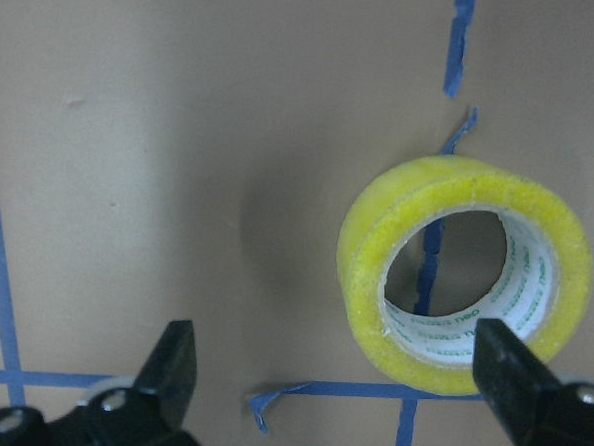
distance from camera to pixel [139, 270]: 25.9 cm
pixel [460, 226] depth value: 25.0 cm
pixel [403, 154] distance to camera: 24.0 cm
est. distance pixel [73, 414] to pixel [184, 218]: 15.6 cm
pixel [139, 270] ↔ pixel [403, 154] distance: 15.6 cm
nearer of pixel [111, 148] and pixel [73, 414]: pixel [73, 414]
